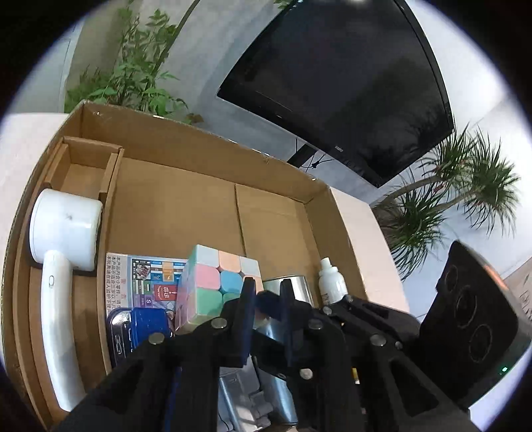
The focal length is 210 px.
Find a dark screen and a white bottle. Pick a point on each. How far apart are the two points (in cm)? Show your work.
Dark screen: at (349, 83), depth: about 52.6 cm
White bottle: at (331, 282), depth: about 31.3 cm
Offset in the image plane: about 61.0 cm
Depth offset = 52.6 - 31.3 = 21.3 cm
Straight-line distance = sqrt(offset in the image plane^2 + depth offset^2) = sqrt(61.0^2 + 21.3^2) = 64.6 cm
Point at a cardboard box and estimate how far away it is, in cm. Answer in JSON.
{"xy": [186, 206], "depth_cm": 25.9}
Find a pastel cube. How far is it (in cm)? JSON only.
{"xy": [212, 282], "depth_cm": 12.8}
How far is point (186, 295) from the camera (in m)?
0.132
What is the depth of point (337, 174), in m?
1.263
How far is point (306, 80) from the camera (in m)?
0.515
